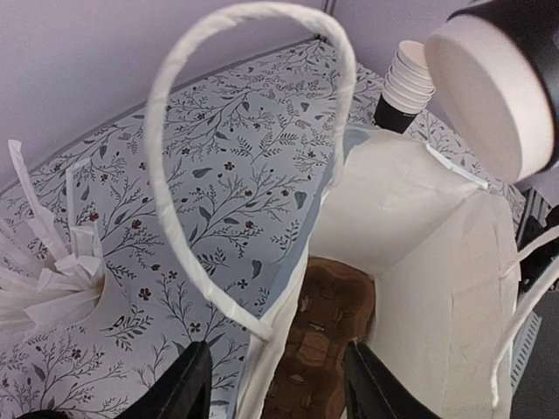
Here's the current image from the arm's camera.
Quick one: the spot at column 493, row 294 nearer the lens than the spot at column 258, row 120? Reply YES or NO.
YES.

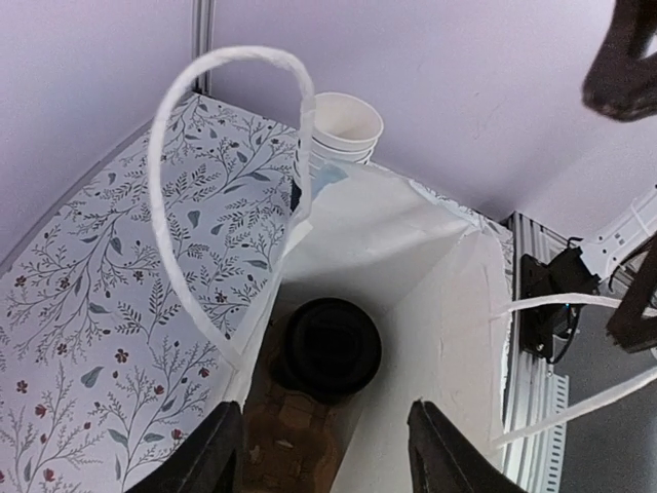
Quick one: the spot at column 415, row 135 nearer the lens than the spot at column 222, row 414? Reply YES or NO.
NO.

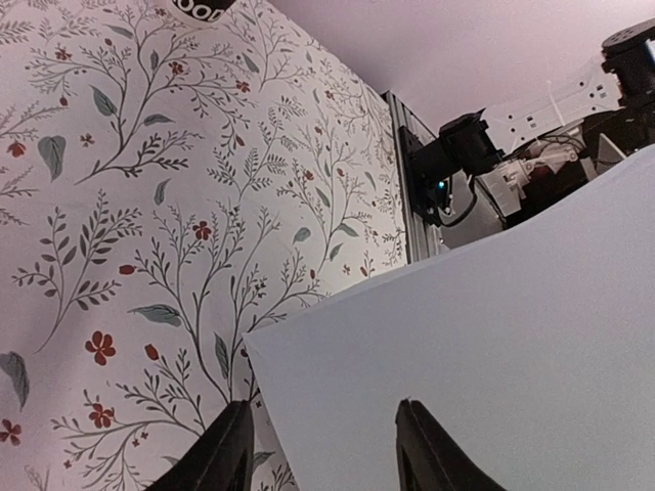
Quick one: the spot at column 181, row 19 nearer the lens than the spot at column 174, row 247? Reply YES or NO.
NO.

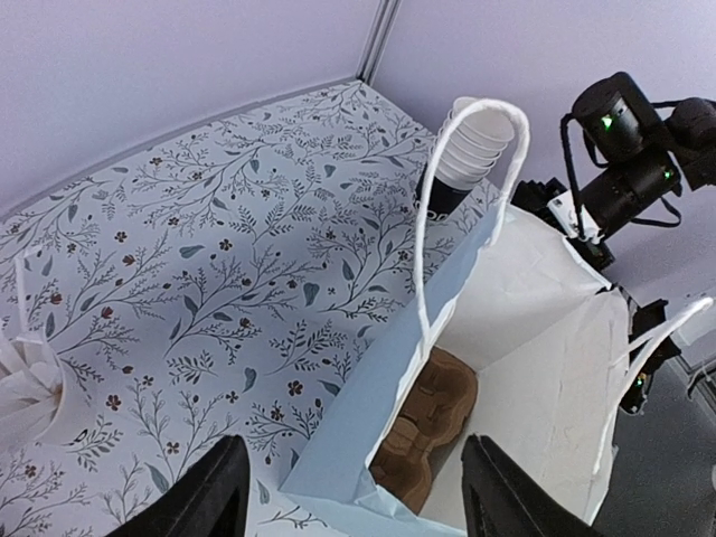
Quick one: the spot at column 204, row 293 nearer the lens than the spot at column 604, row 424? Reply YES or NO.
NO.

